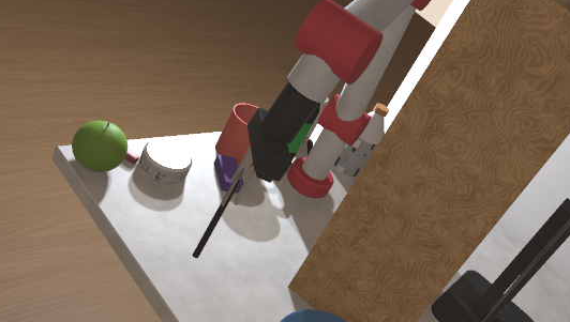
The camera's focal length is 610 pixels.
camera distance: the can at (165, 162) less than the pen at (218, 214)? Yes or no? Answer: no
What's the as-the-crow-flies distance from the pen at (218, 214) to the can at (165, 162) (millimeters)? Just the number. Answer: 253
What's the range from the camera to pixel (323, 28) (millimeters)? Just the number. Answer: 680
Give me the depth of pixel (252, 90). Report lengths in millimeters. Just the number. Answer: 2943
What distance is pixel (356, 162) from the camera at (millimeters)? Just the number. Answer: 1298
